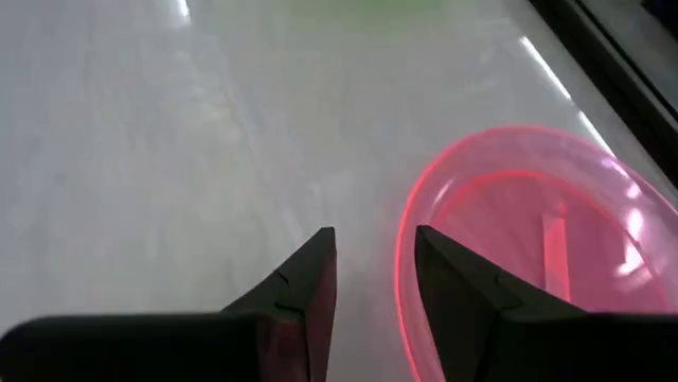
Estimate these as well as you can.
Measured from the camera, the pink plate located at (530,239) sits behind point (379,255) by 2.2 centimetres.
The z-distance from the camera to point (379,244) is 14.7 centimetres.
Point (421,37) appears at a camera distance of 21.0 centimetres.
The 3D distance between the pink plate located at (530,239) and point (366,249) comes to 8.5 centimetres.
